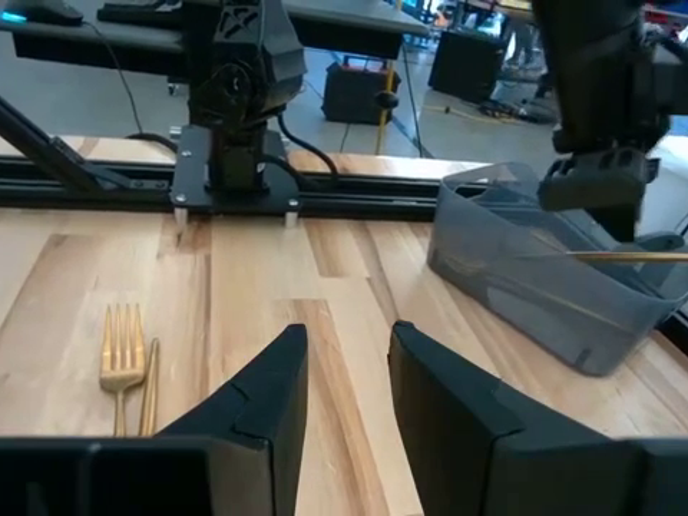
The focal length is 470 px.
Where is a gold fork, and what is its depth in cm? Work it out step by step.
Location: (122, 371)
Opposite edges: (101, 371), (145, 371)
Size in pixels = 145 - 101 = 44 px
True size ≈ 2.7 cm
Depth = focal length * true size / size in pixels = 470 * 2.7 / 44 = 28.8 cm
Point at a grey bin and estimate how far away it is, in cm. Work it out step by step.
Location: (588, 307)
Opposite edges: (437, 210), (658, 322)
Size in pixels = sqrt((658 - 437)^2 + (322 - 210)^2) = 248 px
True size ≈ 17.7 cm
Depth = focal length * true size / size in pixels = 470 * 17.7 / 248 = 33.5 cm
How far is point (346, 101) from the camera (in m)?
3.08
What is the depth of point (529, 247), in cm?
35.6
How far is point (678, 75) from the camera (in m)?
0.28
